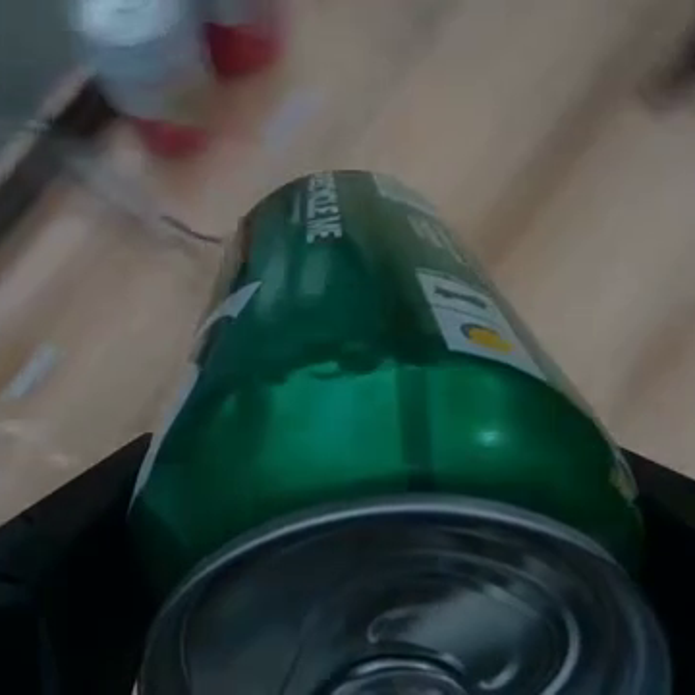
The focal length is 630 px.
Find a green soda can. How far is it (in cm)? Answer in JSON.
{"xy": [385, 514], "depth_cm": 6.0}
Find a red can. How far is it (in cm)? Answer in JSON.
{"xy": [234, 35], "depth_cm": 36.7}
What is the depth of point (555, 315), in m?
0.407
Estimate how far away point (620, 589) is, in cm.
6.4
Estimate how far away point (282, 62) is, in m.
0.432
